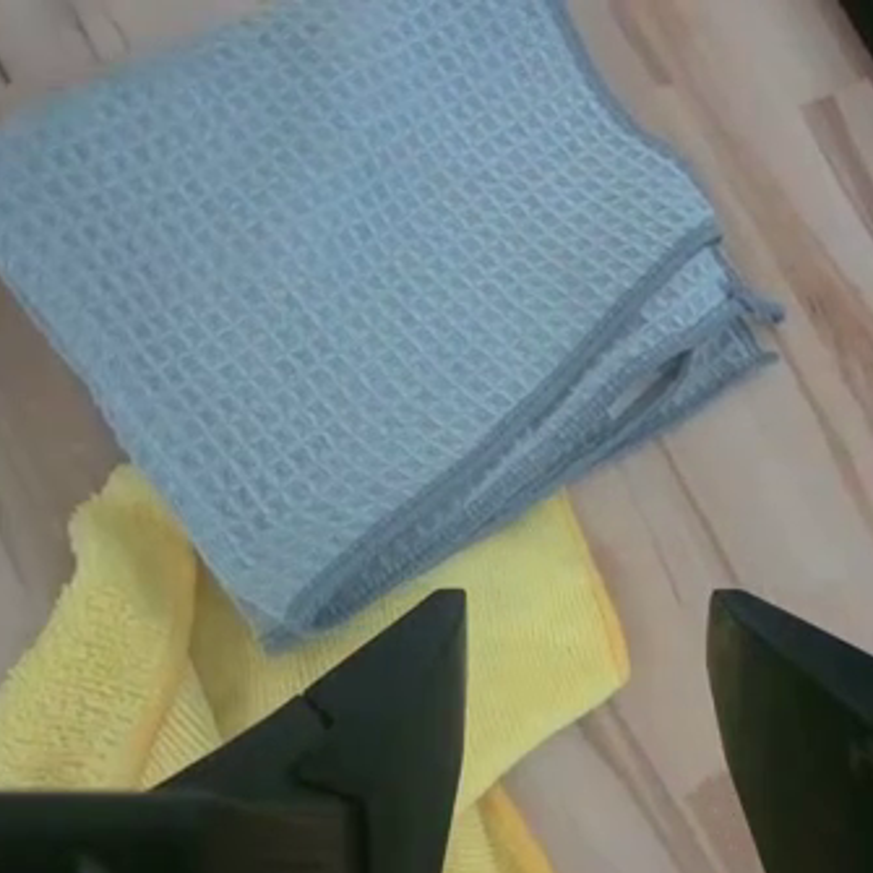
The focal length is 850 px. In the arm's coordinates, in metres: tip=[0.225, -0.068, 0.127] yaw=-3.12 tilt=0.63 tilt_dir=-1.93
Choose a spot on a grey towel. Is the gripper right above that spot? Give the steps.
Grey towel: pixel (347, 298)
Going straight down, the gripper lands at: (418, 638)
Offset right in the picture ≈ -0.025 m
Offset up in the picture ≈ 0.104 m
Picture right, in the arm's axes = (cos(yaw), sin(yaw)) = (cos(-3.12), sin(-3.12)) = (-1.000, -0.022)
Picture up, in the arm's axes = (-sin(yaw), cos(yaw)) = (0.022, -1.000)
Move = offset right × picture right + offset up × picture up = -0.025 × (-1.000, -0.022) + 0.104 × (0.022, -1.000) = (0.027, -0.103) m
Goal = tip + move = (0.225, -0.068) + (0.027, -0.103) = (0.252, -0.171) m
Distance to move = √(0.027² + (-0.103)²) = 0.106 m
Lined up (within 0.02 m)? 0.106 ≥ 0.02, so no
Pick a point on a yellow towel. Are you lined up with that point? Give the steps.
Yellow towel: pixel (142, 691)
Going straight down, the gripper lands at: (418, 638)
Offset right in the picture ≈ -0.070 m
Offset up in the picture ≈ -0.014 m
Picture right, in the arm's axes = (cos(yaw), sin(yaw)) = (cos(-3.12), sin(-3.12)) = (-1.000, -0.022)
Picture up, in the arm's axes = (-sin(yaw), cos(yaw)) = (0.022, -1.000)
Move = offset right × picture right + offset up × picture up = -0.070 × (-1.000, -0.022) + (-0.014) × (0.022, -1.000) = (0.070, 0.016) m
Goal = tip + move = (0.225, -0.068) + (0.070, 0.016) = (0.295, -0.052) m
Distance to move = √(0.070² + 0.016²) = 0.072 m
Lined up (within 0.02 m)? 0.072 ≥ 0.02, so no
